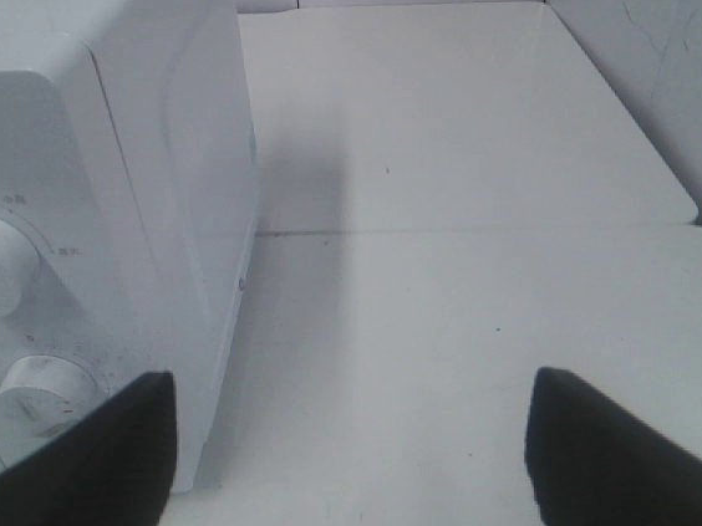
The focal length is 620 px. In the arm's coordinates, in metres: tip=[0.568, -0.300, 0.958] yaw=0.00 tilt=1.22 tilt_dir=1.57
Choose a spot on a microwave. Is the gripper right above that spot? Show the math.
Microwave: at (142, 166)
Spot straight below the gripper: below the picture
Error right in the picture ≈ -0.085 m
Error up in the picture ≈ 0.152 m
Picture right, in the arm's axes = (cos(yaw), sin(yaw)) = (cos(0.00), sin(0.00)) = (1.000, 0.000)
Picture up, in the arm's axes = (-sin(yaw), cos(yaw)) = (0.000, 1.000)
Move = error right × picture right + error up × picture up = -0.085 × (1.000, 0.000) + 0.152 × (0.000, 1.000) = (-0.085, 0.152) m
Goal = tip + move = (0.568, -0.300) + (-0.085, 0.152) = (0.483, -0.148) m
Length of the move = √((-0.085)² + 0.152²) = 0.174 m
Lined up (within 0.02 m)? 0.174 ≥ 0.02, so no
